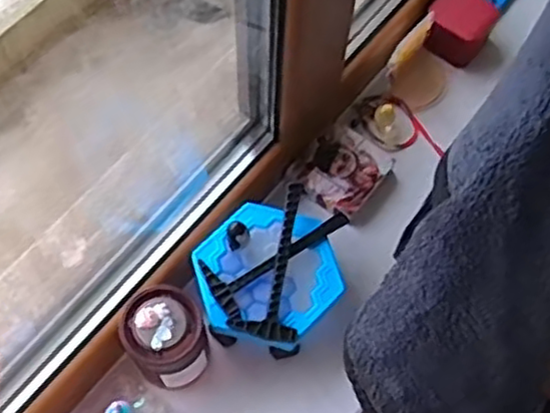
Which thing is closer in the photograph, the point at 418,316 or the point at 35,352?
the point at 418,316

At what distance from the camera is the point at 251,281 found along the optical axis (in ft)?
2.00

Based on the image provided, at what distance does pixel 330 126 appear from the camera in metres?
0.72

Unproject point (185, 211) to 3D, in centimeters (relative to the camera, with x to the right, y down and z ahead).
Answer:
(-8.2, 0.5, 64.5)

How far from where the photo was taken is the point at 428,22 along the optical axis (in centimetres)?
73.7

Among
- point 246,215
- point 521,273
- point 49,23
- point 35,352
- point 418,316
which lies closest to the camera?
point 521,273

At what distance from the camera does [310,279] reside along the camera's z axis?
609 millimetres

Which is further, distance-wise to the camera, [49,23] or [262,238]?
[49,23]

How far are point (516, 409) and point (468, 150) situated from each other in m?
0.10

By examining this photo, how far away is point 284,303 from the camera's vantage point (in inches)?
23.60

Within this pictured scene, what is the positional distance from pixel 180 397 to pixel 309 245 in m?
0.18

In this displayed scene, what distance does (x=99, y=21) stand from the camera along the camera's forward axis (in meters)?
1.53

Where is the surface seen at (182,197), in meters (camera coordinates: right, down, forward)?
(-0.084, -0.007, 0.642)

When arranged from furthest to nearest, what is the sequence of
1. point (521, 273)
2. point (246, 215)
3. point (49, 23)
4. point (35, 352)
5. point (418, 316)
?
point (49, 23), point (246, 215), point (35, 352), point (418, 316), point (521, 273)

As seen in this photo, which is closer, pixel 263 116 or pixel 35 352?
pixel 35 352

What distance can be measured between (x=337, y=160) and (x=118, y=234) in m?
0.23

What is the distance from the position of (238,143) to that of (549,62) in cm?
50.7

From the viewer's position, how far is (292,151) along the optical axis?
2.219 ft

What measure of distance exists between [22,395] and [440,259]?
17.31 inches

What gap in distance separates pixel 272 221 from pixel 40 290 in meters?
0.23

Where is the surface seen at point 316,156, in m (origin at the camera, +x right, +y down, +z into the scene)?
(0.040, -0.047, 0.698)

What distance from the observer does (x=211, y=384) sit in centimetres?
62.2

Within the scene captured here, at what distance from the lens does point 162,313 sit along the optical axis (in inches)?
21.51
